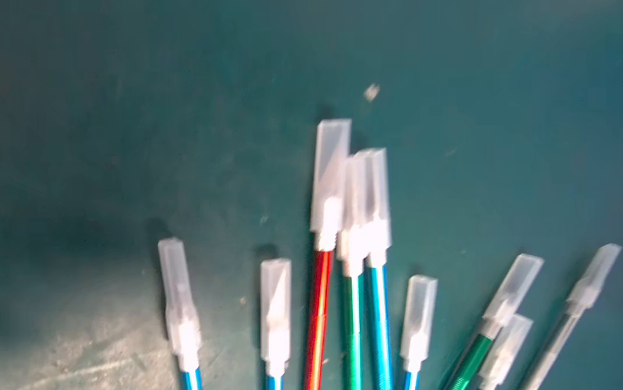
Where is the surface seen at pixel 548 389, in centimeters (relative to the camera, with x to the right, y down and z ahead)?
(16.5, 13.3, 31.5)

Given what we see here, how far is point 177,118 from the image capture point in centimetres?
13.5

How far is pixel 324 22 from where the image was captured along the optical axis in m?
0.17

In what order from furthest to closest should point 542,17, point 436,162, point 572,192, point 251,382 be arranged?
point 572,192 → point 542,17 → point 436,162 → point 251,382

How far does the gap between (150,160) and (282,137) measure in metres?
0.05

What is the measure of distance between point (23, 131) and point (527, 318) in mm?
283

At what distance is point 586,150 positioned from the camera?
28.2cm

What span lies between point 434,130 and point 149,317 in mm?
151

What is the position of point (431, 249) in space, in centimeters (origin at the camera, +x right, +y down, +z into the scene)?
(5.7, 2.8, 21.9)

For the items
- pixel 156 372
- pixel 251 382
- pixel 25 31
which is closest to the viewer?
pixel 25 31

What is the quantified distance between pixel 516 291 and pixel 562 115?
0.09m

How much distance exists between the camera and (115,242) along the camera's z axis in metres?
0.12

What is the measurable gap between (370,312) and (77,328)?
5.28 inches

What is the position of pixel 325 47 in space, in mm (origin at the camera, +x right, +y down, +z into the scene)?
(2, -51, 168)

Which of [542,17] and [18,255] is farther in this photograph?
[542,17]

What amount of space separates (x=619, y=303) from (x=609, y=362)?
4.9 cm

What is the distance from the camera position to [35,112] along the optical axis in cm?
10.8

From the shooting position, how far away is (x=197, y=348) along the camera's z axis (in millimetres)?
144

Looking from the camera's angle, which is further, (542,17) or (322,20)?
(542,17)

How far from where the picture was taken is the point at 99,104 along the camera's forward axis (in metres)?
0.12

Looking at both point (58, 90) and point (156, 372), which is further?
point (156, 372)

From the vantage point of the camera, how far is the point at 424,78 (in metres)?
0.20

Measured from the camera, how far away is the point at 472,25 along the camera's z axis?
0.696 feet
